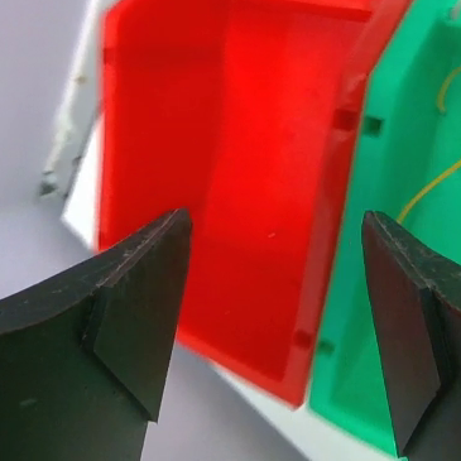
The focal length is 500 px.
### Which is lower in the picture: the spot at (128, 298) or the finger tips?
The spot at (128, 298) is lower in the picture.

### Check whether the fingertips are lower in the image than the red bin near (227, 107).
Yes.

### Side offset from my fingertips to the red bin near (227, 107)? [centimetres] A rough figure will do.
It comes to 3 centimetres left.

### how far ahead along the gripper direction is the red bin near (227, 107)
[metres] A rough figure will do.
Approx. 0.12 metres.

